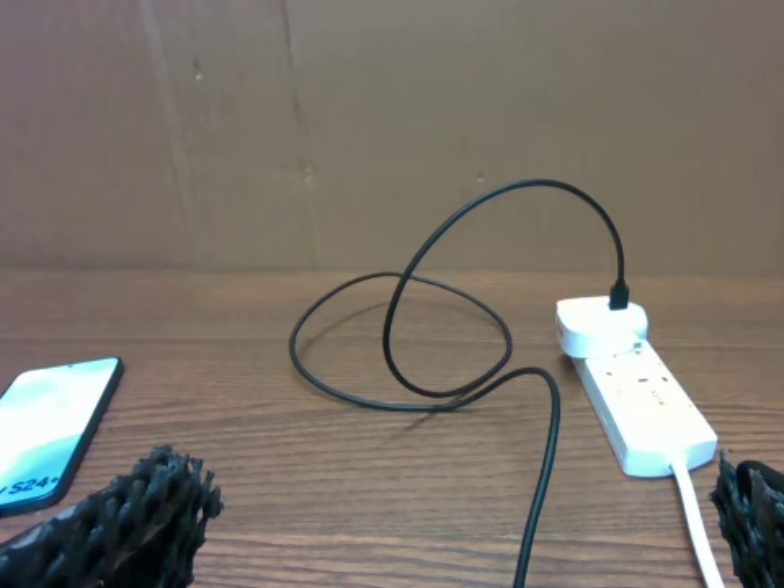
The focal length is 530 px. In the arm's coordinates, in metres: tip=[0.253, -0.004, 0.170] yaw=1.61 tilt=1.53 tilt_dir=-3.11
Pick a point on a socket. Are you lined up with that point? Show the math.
Socket: at (636, 392)
Where the gripper would land if it went straight down: below the image
Gap right in the image ~ 0.118 m
Gap up in the image ~ 0.239 m
Image right, in the arm's axes = (cos(yaw), sin(yaw)) = (cos(1.61), sin(1.61)) = (-0.039, 0.999)
Image up, in the arm's axes = (-sin(yaw), cos(yaw)) = (-0.999, -0.039)
Move = gap right * image right + gap up * image up = 0.118 * (-0.039, 0.999) + 0.239 * (-0.999, -0.039) = (-0.243, 0.109) m
New position = tip + move = (0.253, -0.004) + (-0.243, 0.109) = (0.010, 0.105) m
Length of the move = sqrt((-0.243)**2 + 0.109**2) = 0.266 m
Lined up (within 0.02 m)? 0.266 >= 0.02, so no
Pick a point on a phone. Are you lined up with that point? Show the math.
Phone: at (28, 433)
Where the gripper would land if it went straight down: below the image
Gap right in the image ~ -0.302 m
Gap up in the image ~ 0.208 m
Image right, in the arm's axes = (cos(yaw), sin(yaw)) = (cos(1.61), sin(1.61)) = (-0.039, 0.999)
Image up, in the arm's axes = (-sin(yaw), cos(yaw)) = (-0.999, -0.039)
Move = gap right * image right + gap up * image up = -0.302 * (-0.039, 0.999) + 0.208 * (-0.999, -0.039) = (-0.196, -0.310) m
New position = tip + move = (0.253, -0.004) + (-0.196, -0.310) = (0.057, -0.314) m
Length of the move = sqrt((-0.196)**2 + (-0.310)**2) = 0.367 m
Lined up (within 0.02 m)? 0.367 >= 0.02, so no
